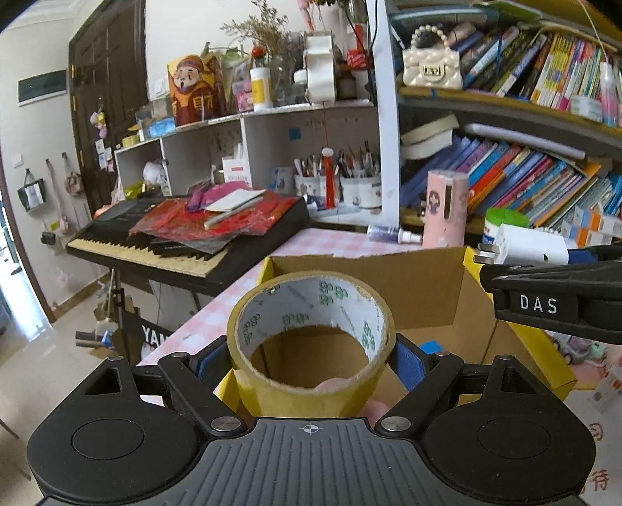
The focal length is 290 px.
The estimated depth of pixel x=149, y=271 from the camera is 59.5 centimeters.
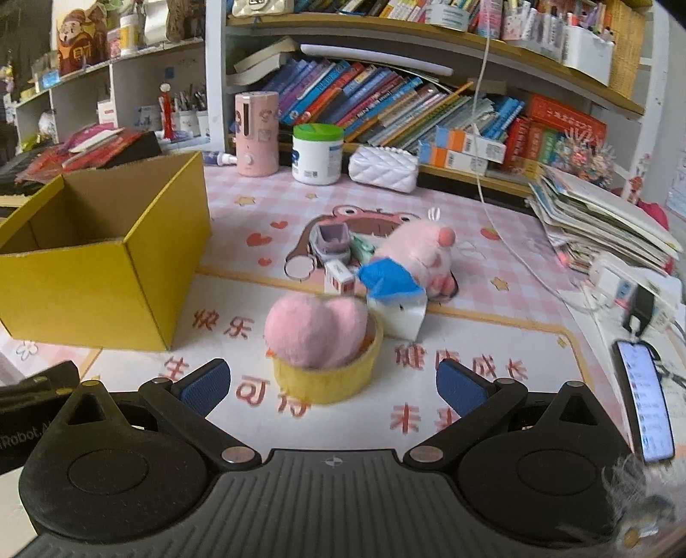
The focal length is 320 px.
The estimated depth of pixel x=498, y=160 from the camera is 55.1 centimeters.
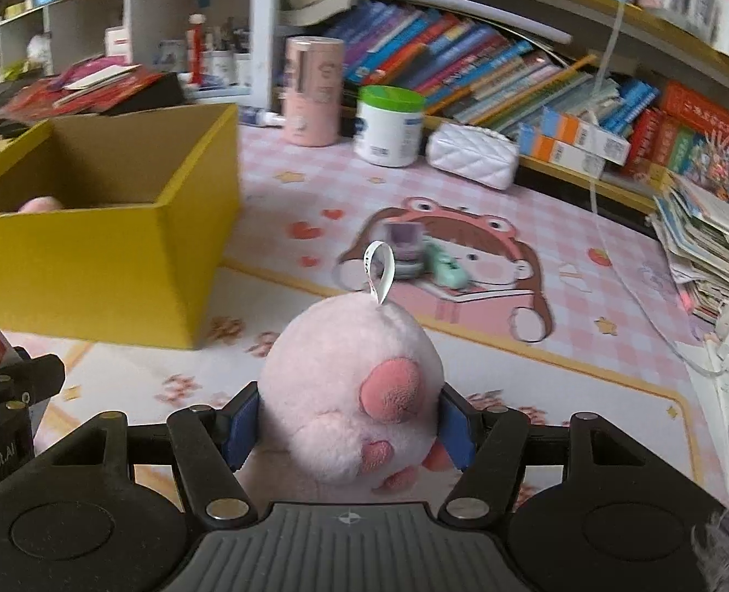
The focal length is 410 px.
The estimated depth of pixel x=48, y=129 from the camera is 32.7 centimeters.
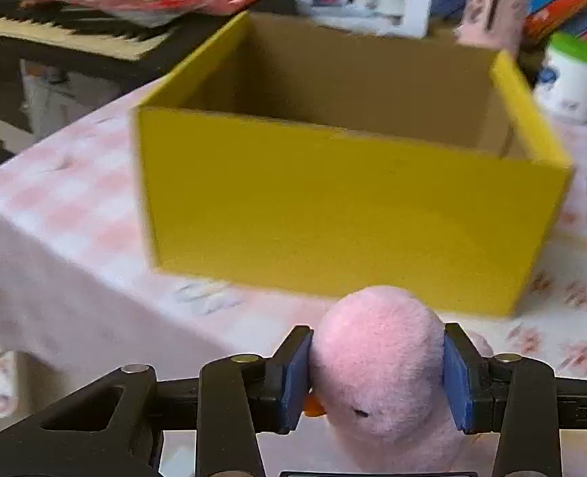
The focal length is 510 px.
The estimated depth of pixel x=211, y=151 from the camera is 26.4 centimeters.
